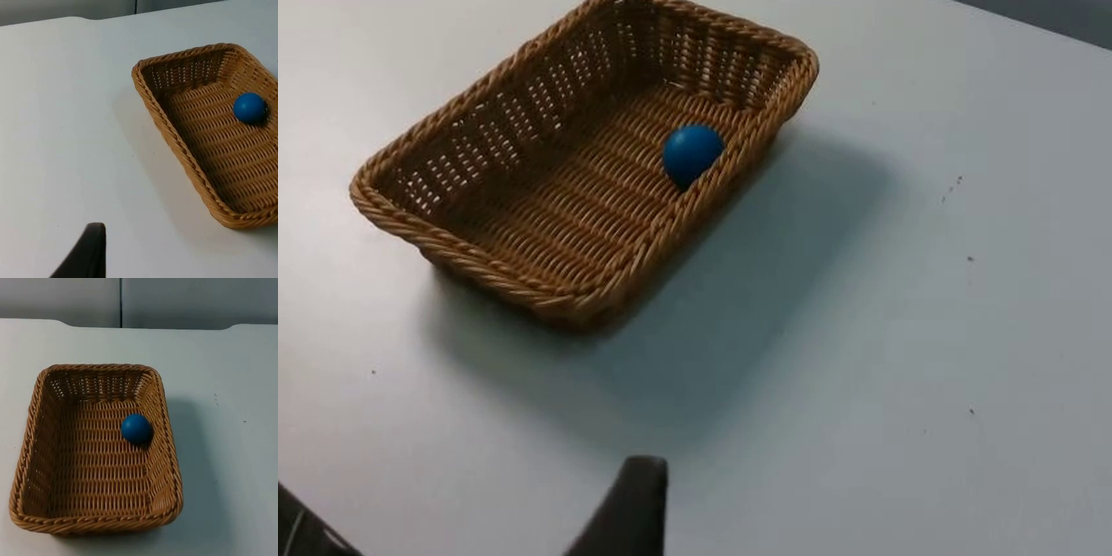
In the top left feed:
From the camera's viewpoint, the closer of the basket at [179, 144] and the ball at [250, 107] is the basket.
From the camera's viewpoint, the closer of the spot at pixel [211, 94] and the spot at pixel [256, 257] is the spot at pixel [256, 257].
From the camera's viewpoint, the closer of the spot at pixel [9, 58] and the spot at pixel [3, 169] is the spot at pixel [3, 169].
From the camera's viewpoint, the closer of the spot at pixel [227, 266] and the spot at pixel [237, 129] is the spot at pixel [227, 266].
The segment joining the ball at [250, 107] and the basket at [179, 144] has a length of 14.1 centimeters.
